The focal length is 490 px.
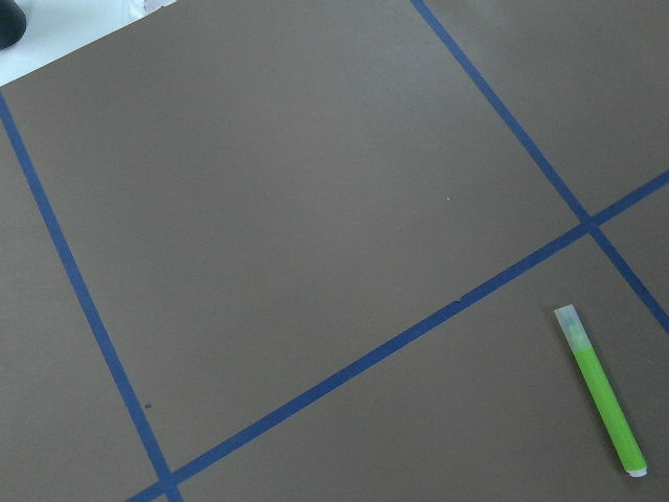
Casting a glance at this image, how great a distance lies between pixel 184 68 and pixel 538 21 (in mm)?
350

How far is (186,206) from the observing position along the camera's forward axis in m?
0.433

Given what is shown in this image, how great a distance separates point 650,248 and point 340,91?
0.308m

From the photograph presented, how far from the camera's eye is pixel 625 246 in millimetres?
416

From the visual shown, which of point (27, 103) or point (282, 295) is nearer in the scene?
point (282, 295)

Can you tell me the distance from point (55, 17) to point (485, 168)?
1.854ft

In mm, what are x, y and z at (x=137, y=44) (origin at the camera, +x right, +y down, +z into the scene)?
(-195, -206, 479)

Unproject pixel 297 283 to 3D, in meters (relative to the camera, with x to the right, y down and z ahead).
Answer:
(-0.032, 0.026, 0.413)

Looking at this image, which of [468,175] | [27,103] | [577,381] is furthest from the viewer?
[27,103]

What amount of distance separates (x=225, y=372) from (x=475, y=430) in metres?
0.203

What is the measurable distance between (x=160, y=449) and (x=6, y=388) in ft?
0.455

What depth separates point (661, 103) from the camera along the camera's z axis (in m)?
0.451

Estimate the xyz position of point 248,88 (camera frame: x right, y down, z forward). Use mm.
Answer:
(-82, -157, 463)

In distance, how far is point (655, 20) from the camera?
475mm

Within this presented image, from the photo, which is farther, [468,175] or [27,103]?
[27,103]

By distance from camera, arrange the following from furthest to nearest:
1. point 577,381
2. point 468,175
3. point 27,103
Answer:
point 27,103
point 468,175
point 577,381

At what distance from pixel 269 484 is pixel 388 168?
280 millimetres

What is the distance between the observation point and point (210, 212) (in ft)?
1.414

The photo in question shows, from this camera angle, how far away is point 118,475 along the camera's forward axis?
375mm

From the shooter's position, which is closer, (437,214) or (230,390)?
(230,390)

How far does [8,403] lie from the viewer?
1.282ft

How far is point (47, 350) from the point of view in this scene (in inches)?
15.81

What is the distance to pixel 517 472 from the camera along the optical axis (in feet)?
1.217
